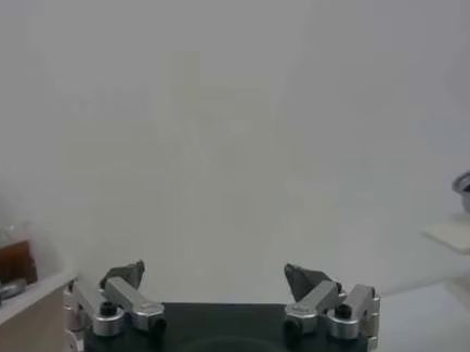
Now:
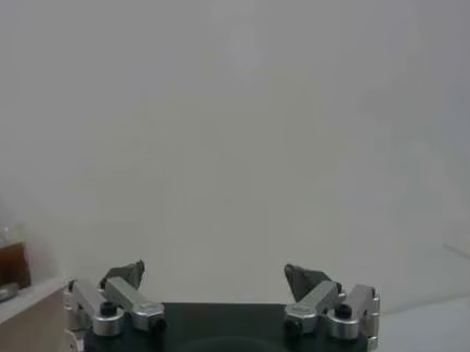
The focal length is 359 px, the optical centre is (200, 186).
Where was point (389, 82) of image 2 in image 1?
[376, 78]
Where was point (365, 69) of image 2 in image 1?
[353, 66]
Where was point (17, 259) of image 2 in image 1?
[23, 256]
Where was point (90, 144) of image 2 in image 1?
[90, 143]
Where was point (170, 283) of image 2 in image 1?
[171, 275]
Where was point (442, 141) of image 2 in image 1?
[427, 133]
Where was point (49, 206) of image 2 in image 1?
[52, 204]
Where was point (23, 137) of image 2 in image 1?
[24, 138]
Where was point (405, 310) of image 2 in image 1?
[394, 294]
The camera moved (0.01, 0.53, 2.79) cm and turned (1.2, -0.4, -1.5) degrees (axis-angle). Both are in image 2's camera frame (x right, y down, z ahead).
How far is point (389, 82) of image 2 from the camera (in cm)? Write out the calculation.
Match in image 1: (376, 78)
Lens distortion: small
With the camera's turn undone = (376, 78) rotated by (-1.2, 0.4, 1.5) degrees = (381, 90)
Shift in x = 381 − 389 = -8 px, too small to triangulate
Depth ≈ 59.9 cm
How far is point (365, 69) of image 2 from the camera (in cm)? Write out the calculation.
Match in image 1: (353, 66)
Lens distortion: small
With the camera's turn undone = (353, 66) rotated by (-1.2, 0.4, 1.5) degrees = (358, 78)
Shift in y = 78 − 69 = 9 px, too small to triangulate
Depth ≈ 60.6 cm
